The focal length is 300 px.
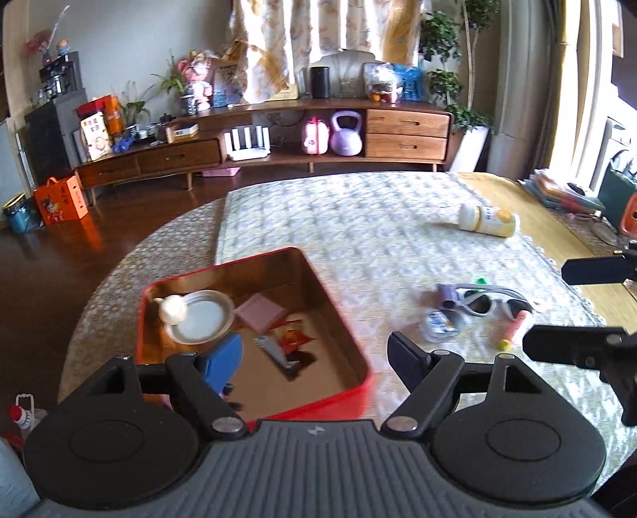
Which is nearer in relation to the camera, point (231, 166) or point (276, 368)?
point (276, 368)

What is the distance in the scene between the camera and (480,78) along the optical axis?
140.2 cm

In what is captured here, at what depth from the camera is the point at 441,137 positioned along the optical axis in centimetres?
153.1

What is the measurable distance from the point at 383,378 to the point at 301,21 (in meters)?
1.824

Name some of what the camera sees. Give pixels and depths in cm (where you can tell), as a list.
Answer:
- pink tube (516, 329): 27.9 cm
- low wooden sideboard (279, 140): 183.2 cm
- quilted cloth (358, 223): 47.7 cm
- yellow bottle (488, 219): 42.4 cm
- nail clipper (275, 355): 27.6 cm
- green bin (615, 193)

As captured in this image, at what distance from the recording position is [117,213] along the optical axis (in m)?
1.605

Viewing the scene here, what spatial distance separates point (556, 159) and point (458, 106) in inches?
27.11

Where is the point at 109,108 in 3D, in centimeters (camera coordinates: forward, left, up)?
(151.3, 145.0, 110.8)

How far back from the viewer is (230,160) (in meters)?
1.686

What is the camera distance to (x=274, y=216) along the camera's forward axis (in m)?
0.496

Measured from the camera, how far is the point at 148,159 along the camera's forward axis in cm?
155.7

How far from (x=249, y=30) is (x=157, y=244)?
1500 millimetres

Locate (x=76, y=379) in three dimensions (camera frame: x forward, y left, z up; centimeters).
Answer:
(25.5, 28.9, -13.7)

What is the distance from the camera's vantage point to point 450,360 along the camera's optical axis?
92 millimetres

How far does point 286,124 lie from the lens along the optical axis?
70.85 inches

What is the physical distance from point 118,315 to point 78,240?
1.634 metres

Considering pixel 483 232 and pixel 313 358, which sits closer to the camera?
pixel 313 358

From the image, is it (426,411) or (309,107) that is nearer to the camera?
(426,411)
